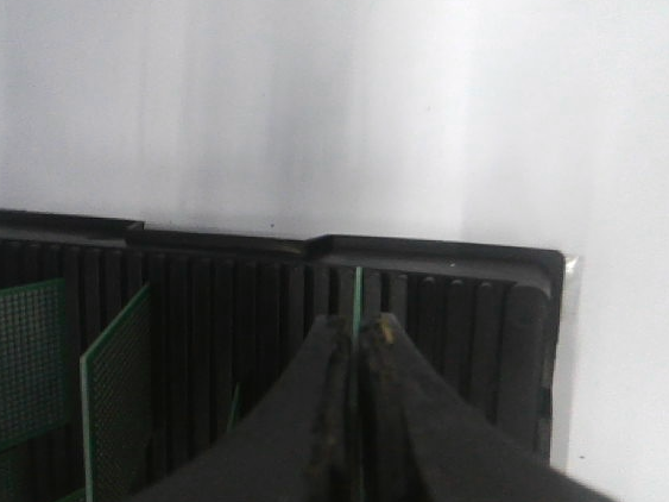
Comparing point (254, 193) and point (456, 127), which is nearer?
point (456, 127)

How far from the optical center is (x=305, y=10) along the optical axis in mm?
235

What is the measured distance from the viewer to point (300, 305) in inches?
8.32

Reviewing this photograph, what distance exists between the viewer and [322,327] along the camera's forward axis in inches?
4.90

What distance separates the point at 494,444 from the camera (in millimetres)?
74

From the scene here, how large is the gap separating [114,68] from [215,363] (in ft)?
0.461

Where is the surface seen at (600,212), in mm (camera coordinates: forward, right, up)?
(210, 97, 14)

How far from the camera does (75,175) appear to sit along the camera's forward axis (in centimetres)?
27.3

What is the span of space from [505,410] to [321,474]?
14.2cm

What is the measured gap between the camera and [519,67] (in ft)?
0.700

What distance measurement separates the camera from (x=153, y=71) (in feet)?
0.844

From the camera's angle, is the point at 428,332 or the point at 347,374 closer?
the point at 347,374

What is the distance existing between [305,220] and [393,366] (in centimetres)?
14.9

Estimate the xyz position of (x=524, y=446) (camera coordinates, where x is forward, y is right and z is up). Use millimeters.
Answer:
(192, 62, -63)

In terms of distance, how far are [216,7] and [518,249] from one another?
16.0 cm

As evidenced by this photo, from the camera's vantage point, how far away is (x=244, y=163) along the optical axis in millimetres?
249

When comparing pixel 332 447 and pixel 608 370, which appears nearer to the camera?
pixel 332 447

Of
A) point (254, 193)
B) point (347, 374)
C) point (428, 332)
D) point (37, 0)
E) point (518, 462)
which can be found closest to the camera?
point (518, 462)

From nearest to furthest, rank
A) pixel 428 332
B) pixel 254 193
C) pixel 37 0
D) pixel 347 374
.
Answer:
pixel 347 374, pixel 428 332, pixel 254 193, pixel 37 0

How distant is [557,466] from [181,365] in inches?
5.82

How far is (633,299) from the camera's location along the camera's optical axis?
0.209 meters

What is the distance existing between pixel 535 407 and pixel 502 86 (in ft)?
0.378

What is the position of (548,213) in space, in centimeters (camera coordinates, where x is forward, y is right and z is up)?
(21.5, 8.0, 1.4)
